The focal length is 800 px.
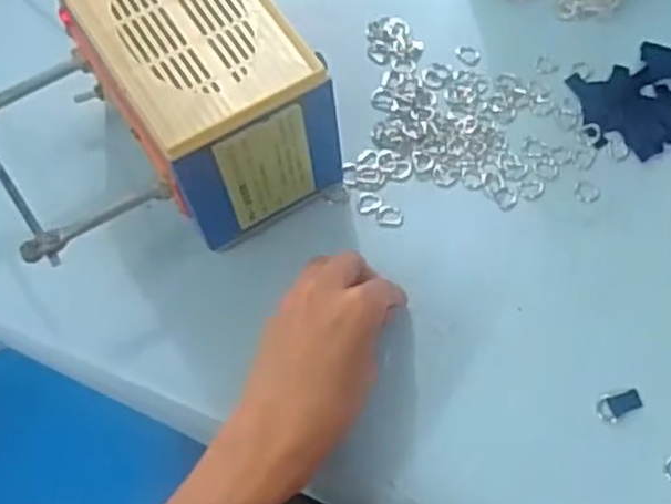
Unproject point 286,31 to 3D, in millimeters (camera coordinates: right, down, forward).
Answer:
(-29, -135, 520)

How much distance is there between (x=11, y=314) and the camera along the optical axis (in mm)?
579

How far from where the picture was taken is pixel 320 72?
50.1 centimetres

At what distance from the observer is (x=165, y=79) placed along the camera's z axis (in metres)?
0.507

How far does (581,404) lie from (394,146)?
9.37 inches

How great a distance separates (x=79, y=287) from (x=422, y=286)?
24.0cm

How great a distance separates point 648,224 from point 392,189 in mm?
188

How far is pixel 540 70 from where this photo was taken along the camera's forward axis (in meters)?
0.641

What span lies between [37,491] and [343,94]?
3.291 feet

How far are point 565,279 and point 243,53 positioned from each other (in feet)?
0.860

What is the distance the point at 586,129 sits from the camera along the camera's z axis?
0.610m

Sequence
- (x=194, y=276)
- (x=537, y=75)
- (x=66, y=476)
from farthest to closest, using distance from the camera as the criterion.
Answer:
(x=66, y=476)
(x=537, y=75)
(x=194, y=276)

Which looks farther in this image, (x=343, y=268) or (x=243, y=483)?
(x=343, y=268)

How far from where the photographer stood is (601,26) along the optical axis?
25.72 inches

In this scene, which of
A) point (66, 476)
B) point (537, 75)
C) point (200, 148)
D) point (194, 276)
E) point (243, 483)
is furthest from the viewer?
point (66, 476)

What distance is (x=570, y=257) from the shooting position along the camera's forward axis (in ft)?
1.848

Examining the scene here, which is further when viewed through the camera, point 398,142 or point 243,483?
point 398,142

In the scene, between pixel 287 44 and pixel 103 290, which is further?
pixel 103 290

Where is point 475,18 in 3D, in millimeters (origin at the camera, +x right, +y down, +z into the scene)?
(116, -190, 670)

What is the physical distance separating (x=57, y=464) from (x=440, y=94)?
3.399ft

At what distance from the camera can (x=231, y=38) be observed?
524mm

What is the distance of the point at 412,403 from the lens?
20.57 inches

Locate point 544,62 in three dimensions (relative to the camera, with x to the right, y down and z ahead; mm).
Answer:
(168, -150, 645)
